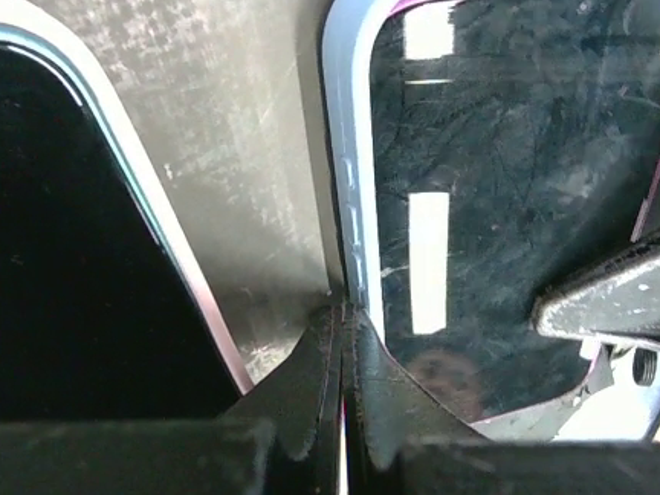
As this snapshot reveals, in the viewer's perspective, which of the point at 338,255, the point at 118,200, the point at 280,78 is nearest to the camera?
the point at 118,200

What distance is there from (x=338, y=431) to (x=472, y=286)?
76 millimetres

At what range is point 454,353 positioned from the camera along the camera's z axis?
0.163 metres

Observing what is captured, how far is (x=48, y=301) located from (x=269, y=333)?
0.063m

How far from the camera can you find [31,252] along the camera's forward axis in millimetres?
76

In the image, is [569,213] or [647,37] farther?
[569,213]

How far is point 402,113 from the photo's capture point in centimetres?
10.9

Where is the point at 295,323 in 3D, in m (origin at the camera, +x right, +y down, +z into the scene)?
(-0.008, 0.018, 0.142)

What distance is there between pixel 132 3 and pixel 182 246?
3.5 cm

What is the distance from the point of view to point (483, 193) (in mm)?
129

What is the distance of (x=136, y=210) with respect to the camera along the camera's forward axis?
8.3 centimetres

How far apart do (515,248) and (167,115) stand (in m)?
0.090

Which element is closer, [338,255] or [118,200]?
[118,200]

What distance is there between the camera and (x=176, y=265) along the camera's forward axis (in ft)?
0.302

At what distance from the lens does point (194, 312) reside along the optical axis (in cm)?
10.0

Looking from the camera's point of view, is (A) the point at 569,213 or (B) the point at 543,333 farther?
(B) the point at 543,333

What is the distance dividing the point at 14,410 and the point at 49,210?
0.107ft

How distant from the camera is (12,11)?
6.2 centimetres

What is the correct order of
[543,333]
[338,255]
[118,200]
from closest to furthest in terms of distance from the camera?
[118,200], [338,255], [543,333]

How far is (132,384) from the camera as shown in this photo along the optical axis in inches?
3.91

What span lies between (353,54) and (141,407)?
0.070 metres

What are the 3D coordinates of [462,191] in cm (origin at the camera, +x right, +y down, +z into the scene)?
(2.8, -1.2, 12.7)

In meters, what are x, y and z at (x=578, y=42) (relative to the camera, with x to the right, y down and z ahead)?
(0.047, -0.039, 0.111)
